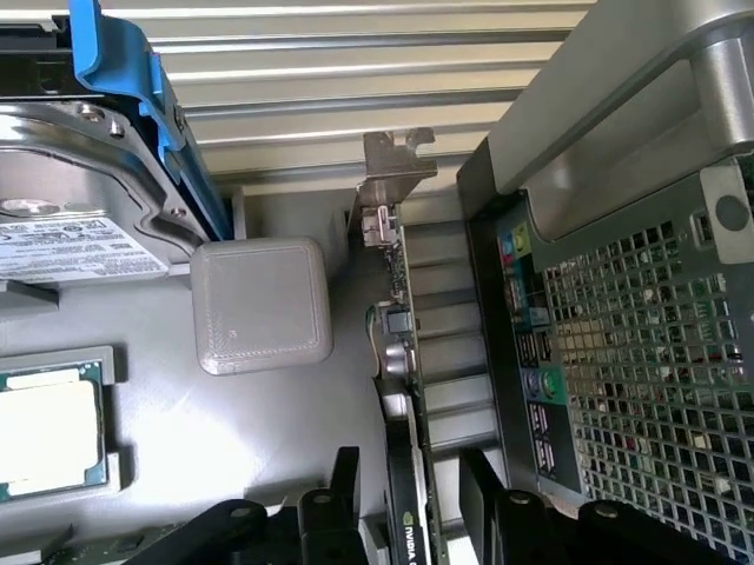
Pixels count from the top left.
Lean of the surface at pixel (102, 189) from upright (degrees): 2°
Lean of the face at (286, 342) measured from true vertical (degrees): 79°
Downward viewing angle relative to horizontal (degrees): 75°
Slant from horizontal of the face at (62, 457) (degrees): 10°
